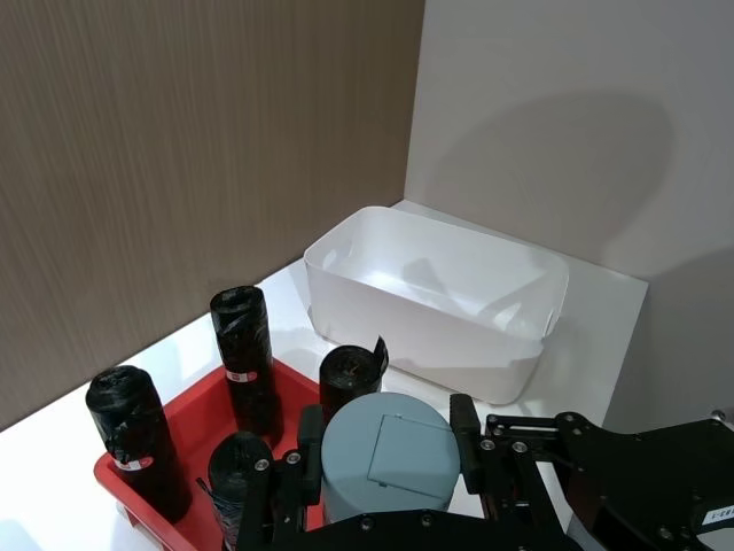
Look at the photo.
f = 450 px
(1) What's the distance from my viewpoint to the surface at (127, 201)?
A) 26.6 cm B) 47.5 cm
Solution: B) 47.5 cm
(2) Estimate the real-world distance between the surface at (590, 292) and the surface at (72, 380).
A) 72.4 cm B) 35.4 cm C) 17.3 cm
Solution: A) 72.4 cm
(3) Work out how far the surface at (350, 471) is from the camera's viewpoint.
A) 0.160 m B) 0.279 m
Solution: A) 0.160 m
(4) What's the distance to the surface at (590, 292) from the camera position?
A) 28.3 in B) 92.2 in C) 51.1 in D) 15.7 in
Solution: A) 28.3 in
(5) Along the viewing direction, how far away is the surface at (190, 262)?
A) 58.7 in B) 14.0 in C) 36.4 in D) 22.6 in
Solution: D) 22.6 in
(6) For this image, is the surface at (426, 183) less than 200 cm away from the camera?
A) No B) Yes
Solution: B) Yes
